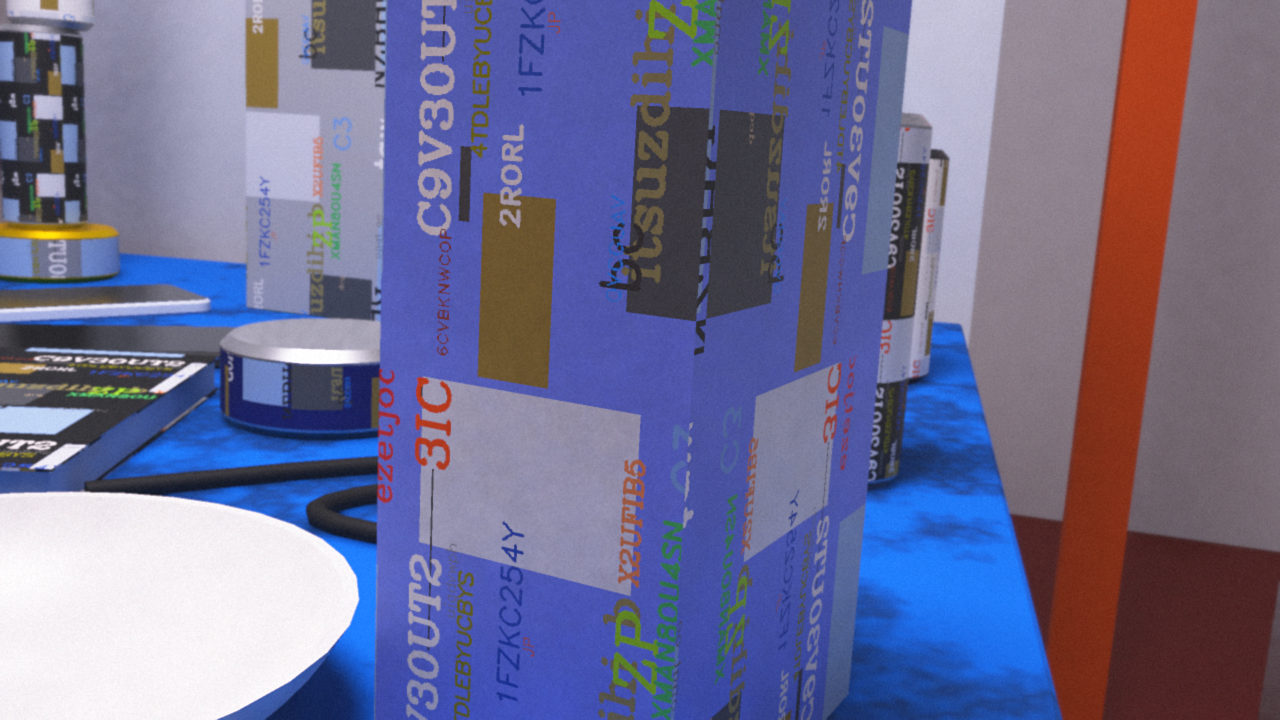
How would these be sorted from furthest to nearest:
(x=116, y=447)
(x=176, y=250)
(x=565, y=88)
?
(x=176, y=250) > (x=116, y=447) > (x=565, y=88)

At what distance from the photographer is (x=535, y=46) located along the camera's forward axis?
0.612 ft

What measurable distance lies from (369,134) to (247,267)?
0.12 meters

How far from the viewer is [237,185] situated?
1066mm

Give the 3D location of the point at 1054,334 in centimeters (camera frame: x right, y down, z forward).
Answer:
(93.7, -5.8, 278.0)

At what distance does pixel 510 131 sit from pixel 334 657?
0.486ft

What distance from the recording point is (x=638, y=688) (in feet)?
0.63

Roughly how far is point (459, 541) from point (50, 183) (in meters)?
0.73

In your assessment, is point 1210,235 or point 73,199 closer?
point 73,199

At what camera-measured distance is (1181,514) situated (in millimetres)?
2754

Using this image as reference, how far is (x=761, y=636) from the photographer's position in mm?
222

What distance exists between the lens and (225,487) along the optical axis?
403 millimetres

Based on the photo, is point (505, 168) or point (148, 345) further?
point (148, 345)

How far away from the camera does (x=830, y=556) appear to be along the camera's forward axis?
0.25 meters

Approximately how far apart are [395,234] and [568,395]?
41 mm

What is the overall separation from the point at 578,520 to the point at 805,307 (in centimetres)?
5.8

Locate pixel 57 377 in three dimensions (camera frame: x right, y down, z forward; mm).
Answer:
(-228, 7, 482)

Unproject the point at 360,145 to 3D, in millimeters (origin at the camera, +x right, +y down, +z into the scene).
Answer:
(-165, -126, 724)

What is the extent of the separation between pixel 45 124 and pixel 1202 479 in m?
2.56

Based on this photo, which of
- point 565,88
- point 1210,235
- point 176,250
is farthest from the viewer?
point 1210,235

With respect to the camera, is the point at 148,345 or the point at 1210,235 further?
the point at 1210,235

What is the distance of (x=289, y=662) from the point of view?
0.24 metres

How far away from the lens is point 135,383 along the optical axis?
479mm
